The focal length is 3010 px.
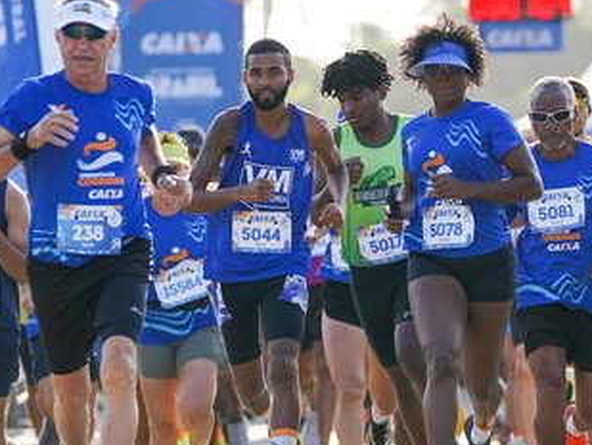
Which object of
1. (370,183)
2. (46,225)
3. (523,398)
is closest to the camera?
(46,225)

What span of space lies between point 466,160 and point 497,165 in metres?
0.13

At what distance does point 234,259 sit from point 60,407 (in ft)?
4.82

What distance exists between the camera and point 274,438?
1213 cm

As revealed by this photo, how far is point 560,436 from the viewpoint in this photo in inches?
468

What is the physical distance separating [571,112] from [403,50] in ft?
2.53

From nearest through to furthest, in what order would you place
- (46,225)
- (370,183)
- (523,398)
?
1. (46,225)
2. (370,183)
3. (523,398)

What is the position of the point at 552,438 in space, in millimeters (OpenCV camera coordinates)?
(1012, 850, 11865)

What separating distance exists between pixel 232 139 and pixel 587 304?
1.59 m

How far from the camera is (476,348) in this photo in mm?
11745

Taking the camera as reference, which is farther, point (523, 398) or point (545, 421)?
point (523, 398)

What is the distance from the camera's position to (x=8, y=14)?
2035 centimetres

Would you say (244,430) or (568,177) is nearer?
(568,177)

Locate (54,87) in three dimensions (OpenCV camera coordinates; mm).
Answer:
(-849, -477, 10661)

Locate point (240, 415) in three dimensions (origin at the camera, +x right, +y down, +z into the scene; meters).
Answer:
(-0.31, 1.10, 17.24)

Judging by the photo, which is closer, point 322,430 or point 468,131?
point 468,131

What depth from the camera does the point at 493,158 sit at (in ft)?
38.4

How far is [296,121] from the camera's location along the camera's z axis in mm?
12367

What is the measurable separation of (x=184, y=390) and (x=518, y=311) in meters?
1.43

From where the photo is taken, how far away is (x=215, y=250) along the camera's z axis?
12428mm

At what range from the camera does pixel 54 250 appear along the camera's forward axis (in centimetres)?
1067

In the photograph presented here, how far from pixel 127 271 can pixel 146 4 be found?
20278mm

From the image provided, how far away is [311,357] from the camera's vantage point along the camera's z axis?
16544 mm
